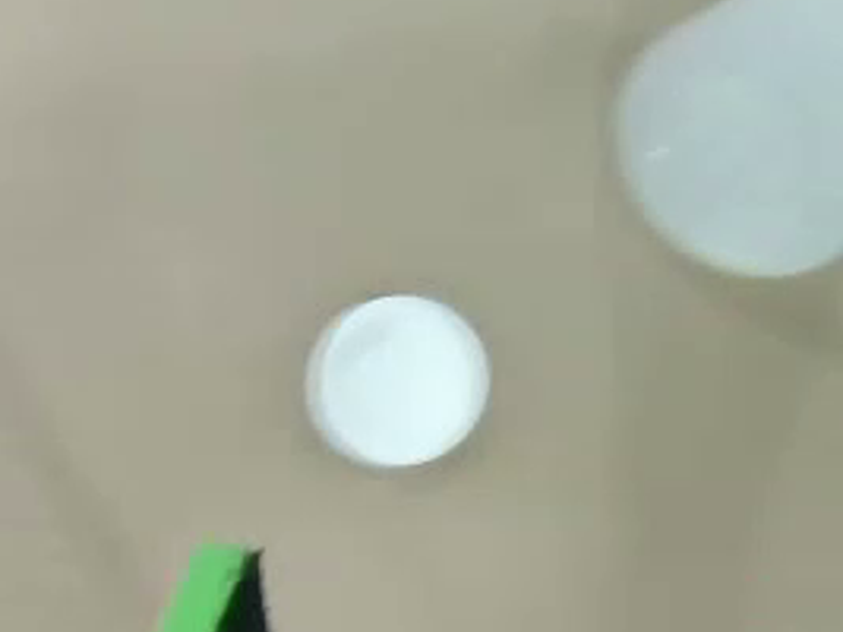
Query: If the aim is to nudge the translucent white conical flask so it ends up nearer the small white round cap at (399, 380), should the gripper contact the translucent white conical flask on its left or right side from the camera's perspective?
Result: Right.
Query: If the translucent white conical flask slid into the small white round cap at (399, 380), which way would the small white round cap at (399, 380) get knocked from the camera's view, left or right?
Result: Left.
